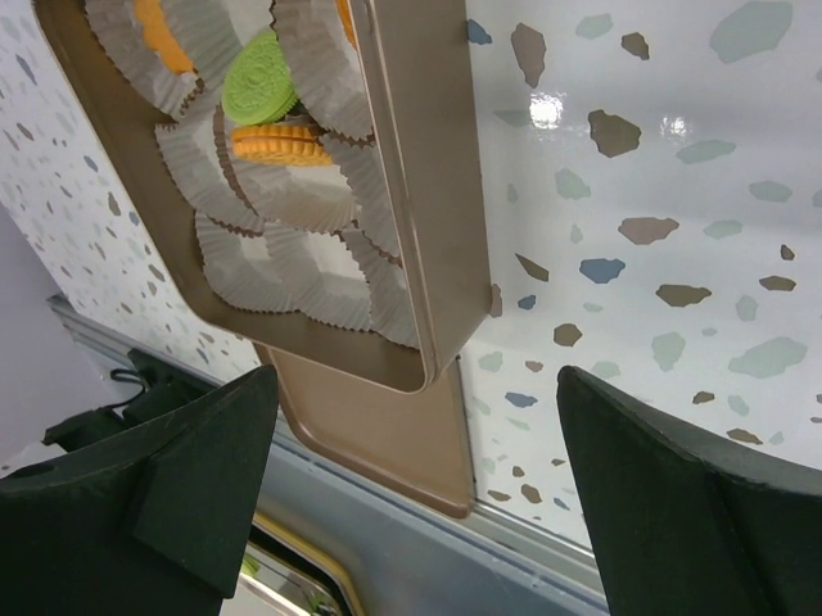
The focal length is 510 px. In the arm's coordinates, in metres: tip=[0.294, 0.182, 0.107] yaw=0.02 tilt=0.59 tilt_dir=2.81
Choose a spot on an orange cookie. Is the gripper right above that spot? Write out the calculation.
Orange cookie: pixel (270, 144)
Going straight down, the gripper lands at: (545, 232)
Offset right in the picture ≈ -0.108 m
Offset up in the picture ≈ 0.031 m
Picture right, in the arm's axes = (cos(yaw), sin(yaw)) = (cos(0.02), sin(0.02)) = (1.000, 0.020)
Picture up, in the arm's axes = (-sin(yaw), cos(yaw)) = (-0.020, 1.000)
Move = offset right * picture right + offset up * picture up = -0.108 * (1.000, 0.020) + 0.031 * (-0.020, 1.000) = (-0.109, 0.029) m
Target = tip + move = (0.294, 0.182) + (-0.109, 0.029) = (0.185, 0.211) m
Length of the move = sqrt((-0.109)^2 + 0.029^2) = 0.113 m
Lined up (within 0.02 m)? 0.113 >= 0.02, so no
